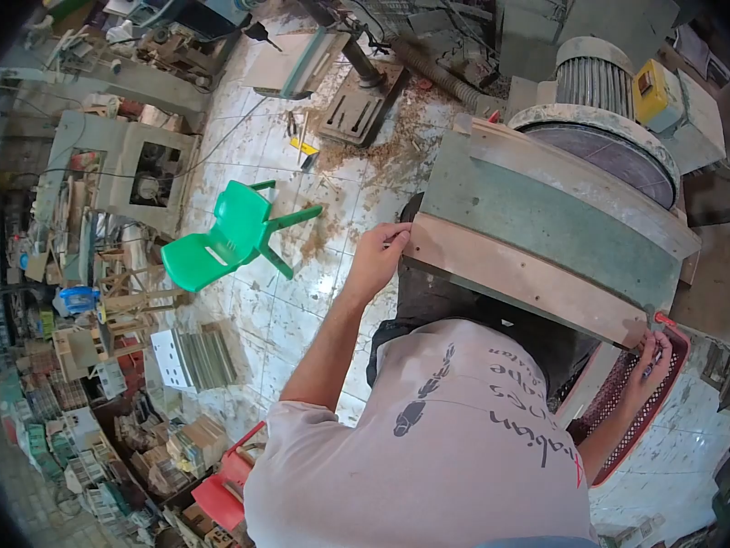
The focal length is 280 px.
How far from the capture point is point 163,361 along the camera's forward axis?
1214 millimetres

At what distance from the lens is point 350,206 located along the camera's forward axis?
113.5 cm

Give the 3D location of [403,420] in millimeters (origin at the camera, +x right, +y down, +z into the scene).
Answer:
(32, 123, 212)

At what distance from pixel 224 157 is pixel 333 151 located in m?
0.766

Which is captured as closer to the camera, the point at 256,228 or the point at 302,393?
the point at 302,393

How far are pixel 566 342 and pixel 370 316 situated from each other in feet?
2.542

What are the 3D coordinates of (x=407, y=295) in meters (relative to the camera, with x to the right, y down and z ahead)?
(0.090, 0.045, 0.589)

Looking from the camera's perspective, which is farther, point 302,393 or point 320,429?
point 302,393

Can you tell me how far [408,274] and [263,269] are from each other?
0.941 metres

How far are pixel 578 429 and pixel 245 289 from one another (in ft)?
5.704

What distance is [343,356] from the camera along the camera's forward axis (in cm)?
37.3

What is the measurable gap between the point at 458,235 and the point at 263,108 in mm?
1434

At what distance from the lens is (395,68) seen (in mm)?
967

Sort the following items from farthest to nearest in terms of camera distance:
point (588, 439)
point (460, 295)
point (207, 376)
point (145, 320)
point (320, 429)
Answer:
point (145, 320), point (207, 376), point (460, 295), point (588, 439), point (320, 429)

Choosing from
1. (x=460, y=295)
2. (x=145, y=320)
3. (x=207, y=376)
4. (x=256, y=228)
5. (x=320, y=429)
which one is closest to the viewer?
(x=320, y=429)

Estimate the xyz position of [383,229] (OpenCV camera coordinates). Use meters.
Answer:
(0.026, -0.062, 0.392)

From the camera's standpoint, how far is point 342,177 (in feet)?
3.747

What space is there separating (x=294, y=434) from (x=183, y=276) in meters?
0.812

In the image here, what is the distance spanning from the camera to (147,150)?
4.558ft

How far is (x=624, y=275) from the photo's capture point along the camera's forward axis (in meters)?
0.309

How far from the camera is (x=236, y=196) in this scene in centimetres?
98.2

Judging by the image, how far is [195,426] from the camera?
1.589 meters

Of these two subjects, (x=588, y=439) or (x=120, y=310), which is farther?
(x=120, y=310)
